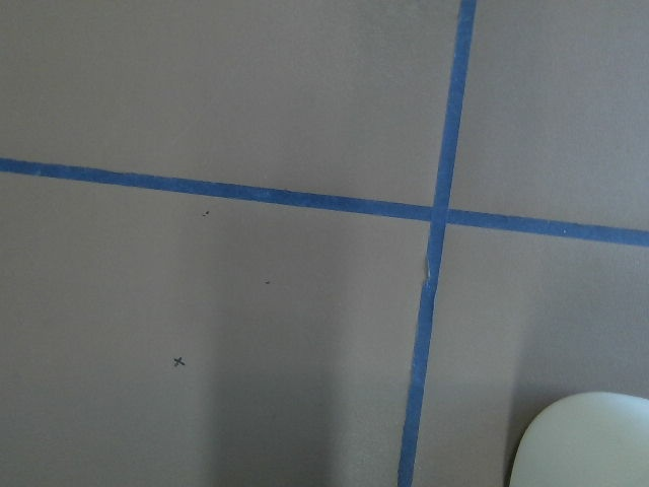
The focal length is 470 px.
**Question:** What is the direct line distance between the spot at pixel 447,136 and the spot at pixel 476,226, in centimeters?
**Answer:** 6.3 centimeters

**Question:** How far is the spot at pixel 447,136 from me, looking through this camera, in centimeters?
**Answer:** 31.1 centimeters

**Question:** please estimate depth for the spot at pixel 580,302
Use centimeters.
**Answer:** 30.6 centimeters

